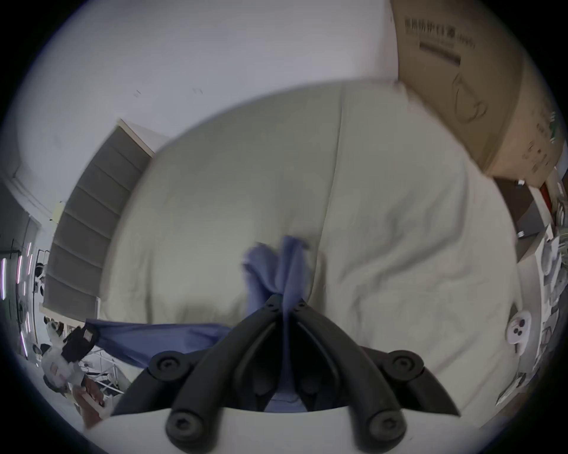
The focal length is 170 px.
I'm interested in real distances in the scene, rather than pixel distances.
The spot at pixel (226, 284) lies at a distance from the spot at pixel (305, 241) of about 15.9 cm.
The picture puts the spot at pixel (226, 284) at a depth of 27.6 cm.
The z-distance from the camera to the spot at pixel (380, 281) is 20.6 cm.
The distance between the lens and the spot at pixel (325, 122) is 38.9 cm.
